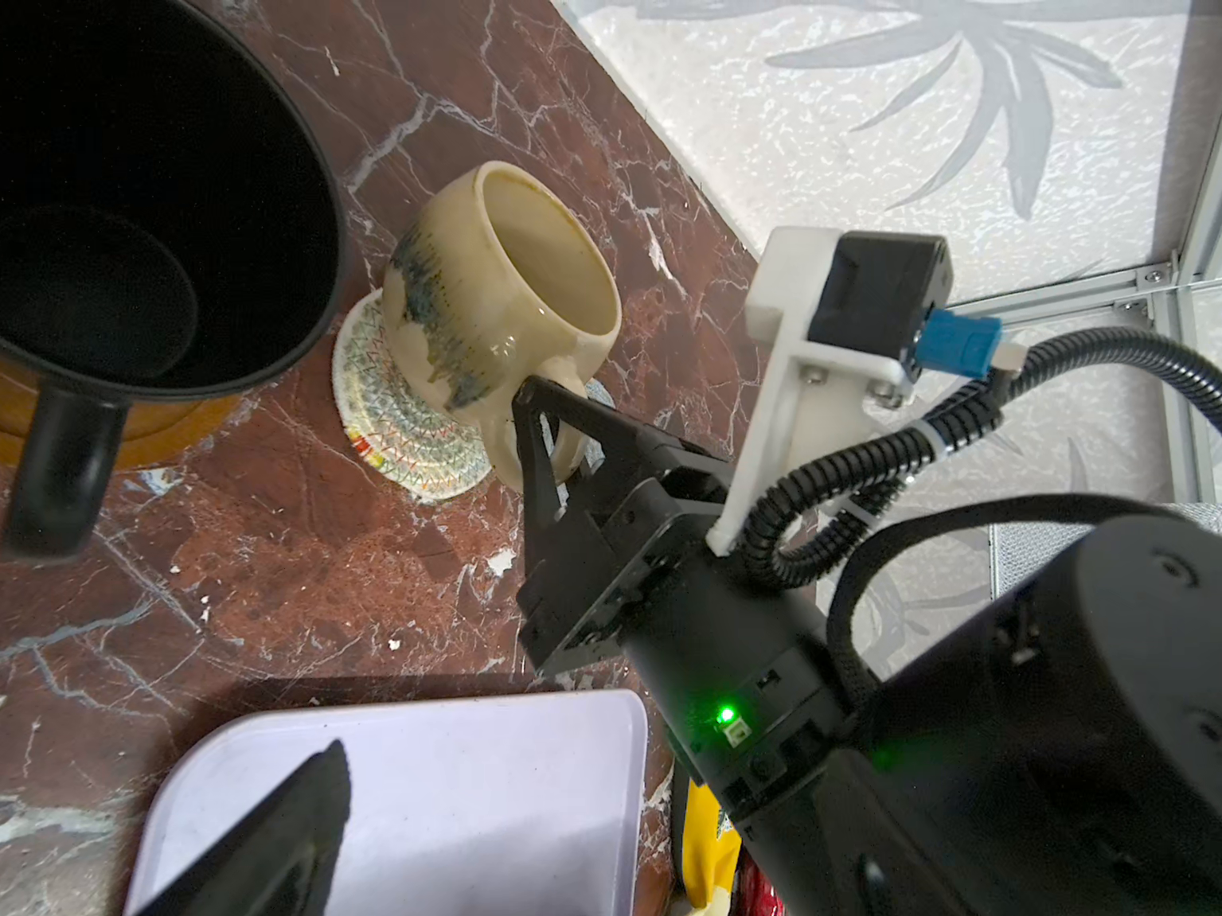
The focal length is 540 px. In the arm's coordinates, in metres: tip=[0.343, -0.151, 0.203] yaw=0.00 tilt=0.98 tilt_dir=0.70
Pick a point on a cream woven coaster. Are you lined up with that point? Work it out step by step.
Cream woven coaster: pixel (392, 430)
Where the gripper would land, going straight down: (222, 644)
Gap right in the picture ≈ 0.066 m
Gap up in the picture ≈ 0.090 m
Picture right, in the arm's axes = (cos(yaw), sin(yaw)) = (cos(0.00), sin(0.00)) = (1.000, 0.000)
Picture up, in the arm's axes = (-sin(yaw), cos(yaw)) = (0.000, 1.000)
Move = gap right * picture right + gap up * picture up = 0.066 * (1.000, 0.000) + 0.090 * (0.000, 1.000) = (0.066, 0.090) m
New position = tip + move = (0.343, -0.151) + (0.066, 0.090) = (0.409, -0.061) m
Length of the move = sqrt(0.066^2 + 0.090^2) = 0.112 m
Lined up (within 0.02 m)? 0.112 >= 0.02, so no
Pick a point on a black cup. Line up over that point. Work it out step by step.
Black cup: pixel (69, 189)
Where the gripper would land, going straight down: (222, 644)
Gap right in the picture ≈ -0.058 m
Gap up in the picture ≈ 0.146 m
Picture right, in the arm's axes = (cos(yaw), sin(yaw)) = (cos(0.00), sin(0.00)) = (1.000, 0.000)
Picture up, in the arm's axes = (-sin(yaw), cos(yaw)) = (0.000, 1.000)
Move = gap right * picture right + gap up * picture up = -0.058 * (1.000, 0.000) + 0.146 * (0.000, 1.000) = (-0.058, 0.146) m
New position = tip + move = (0.343, -0.151) + (-0.058, 0.146) = (0.285, -0.005) m
Length of the move = sqrt((-0.058)^2 + 0.146^2) = 0.157 m
Lined up before the move (within 0.02 m)? 0.157 >= 0.02, so no
